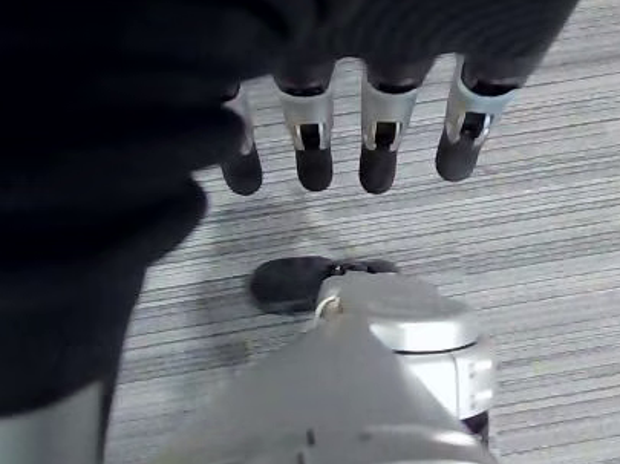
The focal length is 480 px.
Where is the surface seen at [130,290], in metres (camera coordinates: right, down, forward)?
(-0.028, 0.009, 0.077)

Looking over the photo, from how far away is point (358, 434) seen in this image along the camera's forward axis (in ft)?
0.51

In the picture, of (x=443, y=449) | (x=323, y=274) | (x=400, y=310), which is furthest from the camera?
(x=323, y=274)

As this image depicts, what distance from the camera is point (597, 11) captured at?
1.994 ft

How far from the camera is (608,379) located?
1.859 feet

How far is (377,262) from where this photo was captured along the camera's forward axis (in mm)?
575

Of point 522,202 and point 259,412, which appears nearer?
point 259,412

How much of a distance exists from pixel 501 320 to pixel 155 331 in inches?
16.08

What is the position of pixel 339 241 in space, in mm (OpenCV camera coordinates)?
(35, 11, 572)

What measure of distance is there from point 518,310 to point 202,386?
1.254 feet

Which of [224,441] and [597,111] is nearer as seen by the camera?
[224,441]

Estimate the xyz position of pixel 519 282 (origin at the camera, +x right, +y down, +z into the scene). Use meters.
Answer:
(0.252, 0.060, 0.574)

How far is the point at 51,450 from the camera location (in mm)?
87

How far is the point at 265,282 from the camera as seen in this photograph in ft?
1.87

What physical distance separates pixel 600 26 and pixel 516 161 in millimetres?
210

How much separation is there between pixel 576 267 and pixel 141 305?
0.52 m

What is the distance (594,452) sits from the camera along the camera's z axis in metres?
0.56

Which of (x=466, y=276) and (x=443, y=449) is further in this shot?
(x=466, y=276)

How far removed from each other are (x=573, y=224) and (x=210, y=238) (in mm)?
439

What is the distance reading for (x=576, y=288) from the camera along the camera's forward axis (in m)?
0.57

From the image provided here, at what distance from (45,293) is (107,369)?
3.0 centimetres

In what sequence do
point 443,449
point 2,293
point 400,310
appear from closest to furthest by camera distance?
point 2,293, point 443,449, point 400,310

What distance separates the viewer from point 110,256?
6.7cm
